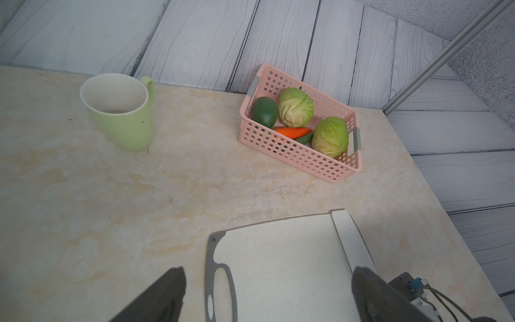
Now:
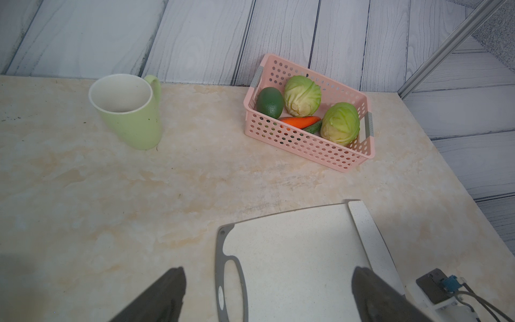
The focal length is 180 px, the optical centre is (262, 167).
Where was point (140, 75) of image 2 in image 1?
[133, 74]
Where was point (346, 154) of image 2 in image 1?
[335, 166]
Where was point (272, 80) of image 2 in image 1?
[267, 89]
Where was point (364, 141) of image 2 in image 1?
[352, 154]
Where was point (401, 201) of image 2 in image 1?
[383, 213]
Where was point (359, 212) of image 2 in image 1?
[342, 221]
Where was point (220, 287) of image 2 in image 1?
[209, 296]
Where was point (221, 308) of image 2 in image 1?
[210, 317]
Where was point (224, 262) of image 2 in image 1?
[214, 270]
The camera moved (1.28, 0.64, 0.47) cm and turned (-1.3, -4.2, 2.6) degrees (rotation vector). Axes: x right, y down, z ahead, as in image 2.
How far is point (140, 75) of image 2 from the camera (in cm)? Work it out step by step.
Same point in image 1: (133, 74)
Lens distortion: small
Without the rotation = (133, 74) rotated by (1.3, 4.2, -2.6) degrees = (147, 79)
Shift in x = 147 - 140 = 7 px, too small to triangulate
Depth ≈ 41.7 cm
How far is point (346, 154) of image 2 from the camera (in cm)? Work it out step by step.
Same point in image 1: (335, 166)
Lens distortion: small
Without the rotation = (335, 166) rotated by (1.3, 4.2, -2.6) degrees = (351, 158)
Shift in x = 351 - 346 = 5 px, too small to triangulate
Depth ≈ 38.0 cm
